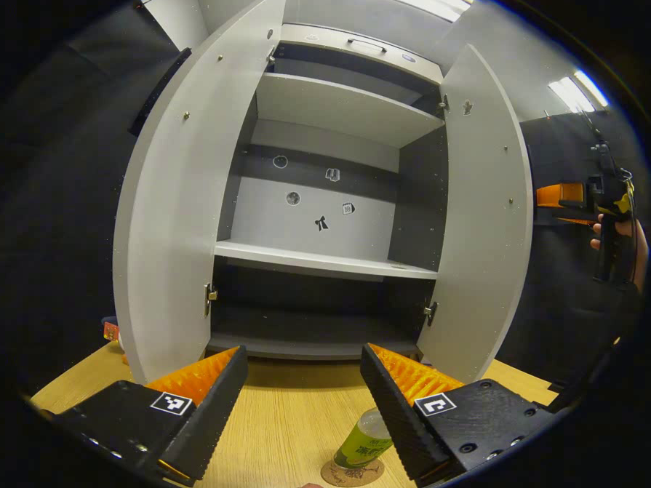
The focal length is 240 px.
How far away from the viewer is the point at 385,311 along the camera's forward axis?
0.646 m

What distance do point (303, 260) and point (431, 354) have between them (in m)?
0.358

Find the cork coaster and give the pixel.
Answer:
(351, 473)

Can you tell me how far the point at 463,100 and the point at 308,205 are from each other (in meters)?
0.537

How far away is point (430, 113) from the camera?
51.3cm

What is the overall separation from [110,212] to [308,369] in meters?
0.827

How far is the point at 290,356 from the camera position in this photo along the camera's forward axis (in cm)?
37.8

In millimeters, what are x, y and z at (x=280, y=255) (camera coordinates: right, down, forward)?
(-74, 22, 377)

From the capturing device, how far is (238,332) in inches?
16.37

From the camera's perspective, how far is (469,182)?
0.394 m

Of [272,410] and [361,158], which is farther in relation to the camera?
[361,158]

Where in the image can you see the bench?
(286,425)

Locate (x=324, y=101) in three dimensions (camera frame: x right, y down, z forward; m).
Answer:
(0.005, -0.409, 0.487)

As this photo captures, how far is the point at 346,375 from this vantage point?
0.498 meters

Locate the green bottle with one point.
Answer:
(363, 441)

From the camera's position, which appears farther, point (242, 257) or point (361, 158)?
point (361, 158)

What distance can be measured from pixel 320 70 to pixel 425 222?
0.580 metres

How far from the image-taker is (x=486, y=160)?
1.127 ft

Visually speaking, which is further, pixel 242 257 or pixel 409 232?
pixel 409 232

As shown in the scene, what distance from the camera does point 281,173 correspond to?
0.619 m
